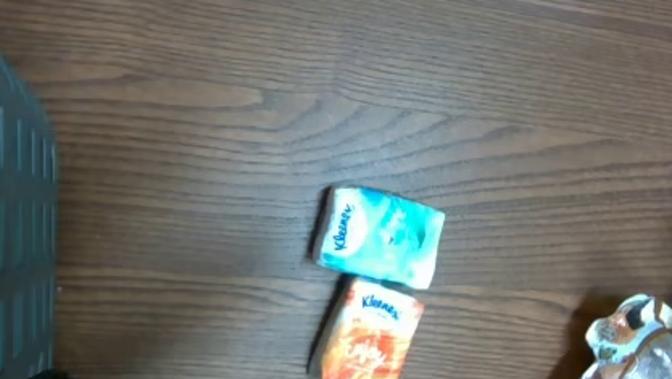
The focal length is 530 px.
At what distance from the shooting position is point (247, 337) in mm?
335

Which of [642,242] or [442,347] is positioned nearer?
[442,347]

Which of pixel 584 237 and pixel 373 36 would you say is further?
pixel 584 237

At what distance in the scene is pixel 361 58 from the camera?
14.18 inches

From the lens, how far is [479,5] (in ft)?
1.251

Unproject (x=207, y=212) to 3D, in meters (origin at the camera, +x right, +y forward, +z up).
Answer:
(-0.082, 0.334, -0.015)

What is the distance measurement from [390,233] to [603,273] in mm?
183

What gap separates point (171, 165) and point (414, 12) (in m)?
0.196

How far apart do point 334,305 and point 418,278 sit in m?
0.060

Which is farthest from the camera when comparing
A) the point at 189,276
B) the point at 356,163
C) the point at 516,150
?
the point at 516,150

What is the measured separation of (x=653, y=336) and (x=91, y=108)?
1.333 ft

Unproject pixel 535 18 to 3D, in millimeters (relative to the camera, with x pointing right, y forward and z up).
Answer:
(146, 390, 125)

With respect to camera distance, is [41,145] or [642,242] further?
[642,242]

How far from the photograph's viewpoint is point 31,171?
9.56 inches

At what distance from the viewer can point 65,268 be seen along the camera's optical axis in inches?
12.38

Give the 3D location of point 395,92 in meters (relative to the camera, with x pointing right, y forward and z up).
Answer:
(0.041, 0.364, 0.066)

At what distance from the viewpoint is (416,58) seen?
0.369 meters

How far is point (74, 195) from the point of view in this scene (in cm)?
31.7

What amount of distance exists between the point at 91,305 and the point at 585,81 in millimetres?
379

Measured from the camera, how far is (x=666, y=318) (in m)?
0.371

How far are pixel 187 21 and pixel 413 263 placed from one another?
21.0 cm

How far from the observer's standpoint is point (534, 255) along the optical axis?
1.250 feet

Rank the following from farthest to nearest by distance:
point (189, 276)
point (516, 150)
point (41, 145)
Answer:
point (516, 150) → point (189, 276) → point (41, 145)
